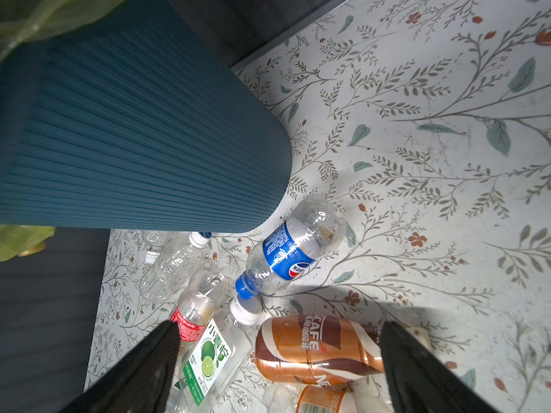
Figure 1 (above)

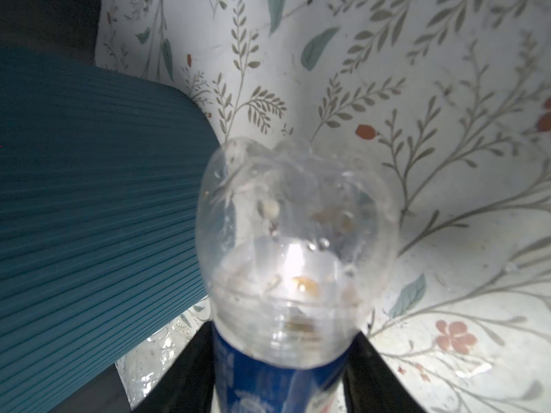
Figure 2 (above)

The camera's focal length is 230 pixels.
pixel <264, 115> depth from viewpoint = 146 millimeters
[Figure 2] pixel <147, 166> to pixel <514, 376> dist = 198 millimeters
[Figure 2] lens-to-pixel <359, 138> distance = 112 millimeters
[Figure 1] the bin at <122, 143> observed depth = 161 millimeters
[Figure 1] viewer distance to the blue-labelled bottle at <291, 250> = 250 millimeters
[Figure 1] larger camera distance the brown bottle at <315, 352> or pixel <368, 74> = Pixel <368, 74>
